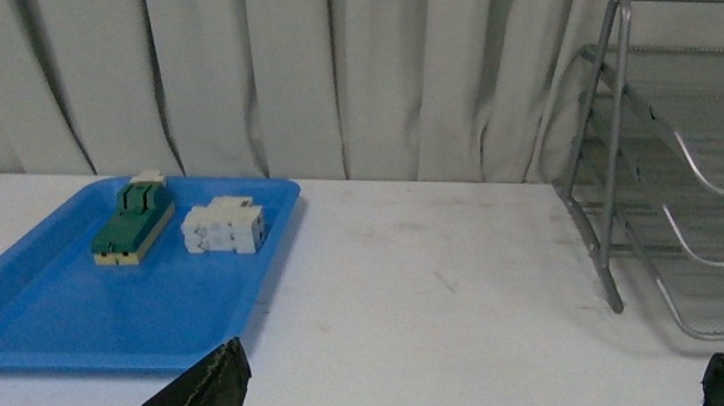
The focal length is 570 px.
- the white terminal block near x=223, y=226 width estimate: 84mm
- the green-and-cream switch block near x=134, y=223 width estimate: 53mm
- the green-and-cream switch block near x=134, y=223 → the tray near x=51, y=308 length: 117mm
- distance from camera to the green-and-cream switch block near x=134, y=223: 598mm
